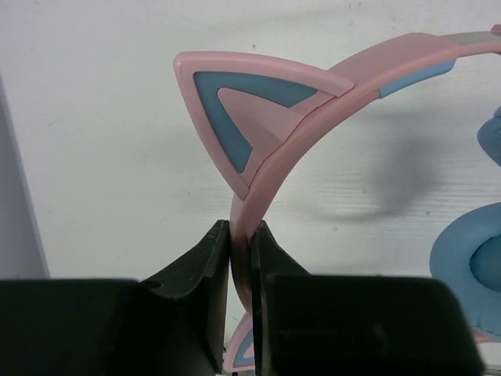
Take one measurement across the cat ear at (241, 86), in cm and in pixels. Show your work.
Real size ~ 3.9 cm
Edge pixels: (205, 51), (290, 134)
Size in the image = sqrt((290 - 205)**2 + (134 - 51)**2) = 119 px
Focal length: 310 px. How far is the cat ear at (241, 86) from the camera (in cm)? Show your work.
Depth = focal length * real size / size in the image = 310 * 3.9 / 119 = 10.2 cm
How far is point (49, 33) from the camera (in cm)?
31.0
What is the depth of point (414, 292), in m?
0.03
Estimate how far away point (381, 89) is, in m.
0.10
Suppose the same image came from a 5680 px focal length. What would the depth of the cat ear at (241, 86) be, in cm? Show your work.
Depth = focal length * real size / size in the image = 5680 * 3.9 / 119 = 186.2 cm
